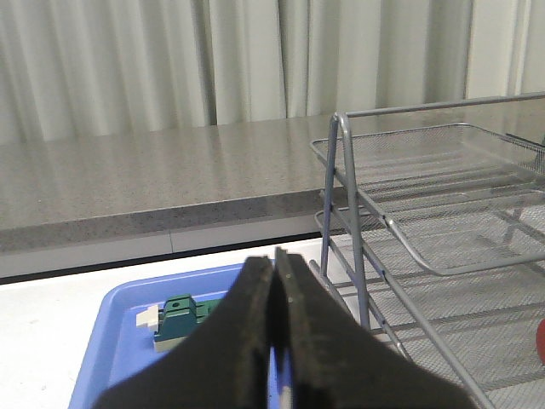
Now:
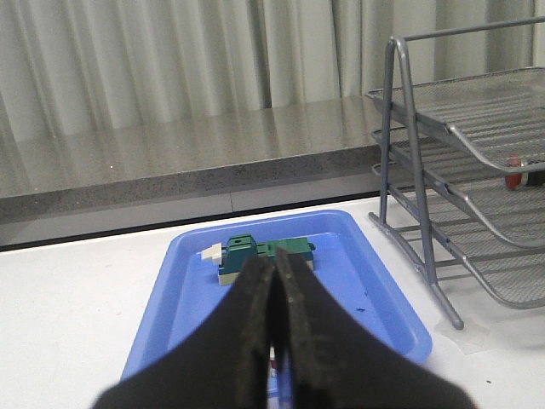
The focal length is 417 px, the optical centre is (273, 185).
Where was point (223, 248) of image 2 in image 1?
[160, 311]
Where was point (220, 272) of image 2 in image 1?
[155, 339]
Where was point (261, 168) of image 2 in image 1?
[204, 210]
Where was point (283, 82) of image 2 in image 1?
[230, 100]
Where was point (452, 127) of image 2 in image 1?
[390, 221]
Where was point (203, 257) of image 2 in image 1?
[138, 323]
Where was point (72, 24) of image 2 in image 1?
out of view
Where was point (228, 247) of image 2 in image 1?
[165, 311]
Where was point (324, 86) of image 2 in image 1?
[271, 107]
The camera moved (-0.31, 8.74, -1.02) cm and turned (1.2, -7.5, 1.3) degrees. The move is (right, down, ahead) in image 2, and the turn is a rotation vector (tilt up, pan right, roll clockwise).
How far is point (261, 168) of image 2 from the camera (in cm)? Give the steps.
Same point in image 1: (204, 210)
Lens distortion: small
Without the rotation = (204, 210) rotated by (-1.2, 7.5, -1.3) degrees = (260, 219)
Shift in y = 219 - 168 = 51 px
Pixels from centre = 219 - 185 = 34 px
Depth = (focal length * move down - pixels from centre * move ahead) / shift = (417 * 8.74 - 34 * (-1.02)) / 51 = (3644.58 - (-34.68)) / 51 = 3679.26 / 51 = 72.1 cm
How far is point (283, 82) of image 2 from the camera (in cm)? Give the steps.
Same point in image 1: (230, 100)
Lens distortion: small
Without the rotation = (230, 100) rotated by (-1.2, 7.5, -1.3) degrees = (283, 110)
Shift in y = 110 - 82 = 28 px
Pixels from centre = 110 - 185 = -75 px
Depth = (focal length * move down - pixels from centre * move ahead) / shift = (417 * 8.74 - (-75) * (-1.02)) / 28 = (3644.58 - 76.5) / 28 = 3568.08 / 28 = 127.4 cm
